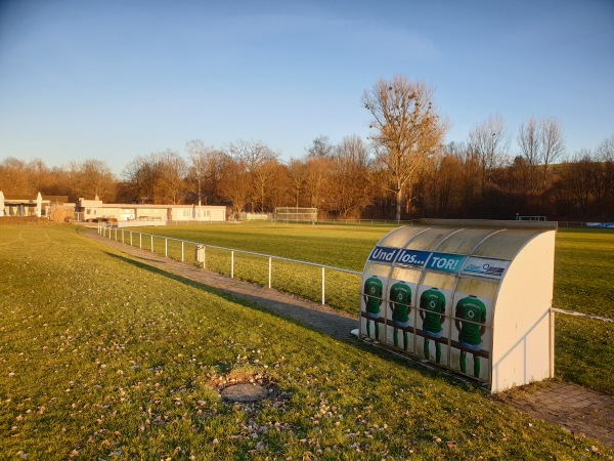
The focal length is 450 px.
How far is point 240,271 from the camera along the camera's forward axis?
60.3 feet

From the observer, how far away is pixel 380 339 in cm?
817

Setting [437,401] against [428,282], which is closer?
[437,401]

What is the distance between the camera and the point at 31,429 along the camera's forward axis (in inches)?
186

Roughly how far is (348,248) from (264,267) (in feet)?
33.2

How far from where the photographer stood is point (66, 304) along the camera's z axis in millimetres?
10711

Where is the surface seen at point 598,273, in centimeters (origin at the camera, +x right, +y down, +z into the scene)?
(1168, 170, 1822)

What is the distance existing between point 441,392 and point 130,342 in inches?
206

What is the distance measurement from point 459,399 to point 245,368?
9.96ft

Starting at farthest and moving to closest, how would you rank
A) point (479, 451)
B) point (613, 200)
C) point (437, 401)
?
point (613, 200)
point (437, 401)
point (479, 451)

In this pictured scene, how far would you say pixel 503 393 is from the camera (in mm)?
6203

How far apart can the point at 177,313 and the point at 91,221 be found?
6988 cm

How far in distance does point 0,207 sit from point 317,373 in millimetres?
86934

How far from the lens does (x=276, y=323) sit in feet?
32.1

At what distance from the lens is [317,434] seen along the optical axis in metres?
4.76

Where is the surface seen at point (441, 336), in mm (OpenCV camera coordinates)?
(2053, 1616, 6926)

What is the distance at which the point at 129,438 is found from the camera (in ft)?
15.1

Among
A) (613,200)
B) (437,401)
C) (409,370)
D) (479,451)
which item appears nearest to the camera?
(479,451)

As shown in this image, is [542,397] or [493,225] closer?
[542,397]

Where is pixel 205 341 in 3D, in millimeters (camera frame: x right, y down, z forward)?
(-1825, 1991, 8141)

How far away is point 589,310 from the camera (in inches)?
459

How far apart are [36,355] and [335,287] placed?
9.62 m

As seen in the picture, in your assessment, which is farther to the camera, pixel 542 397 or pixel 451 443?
pixel 542 397
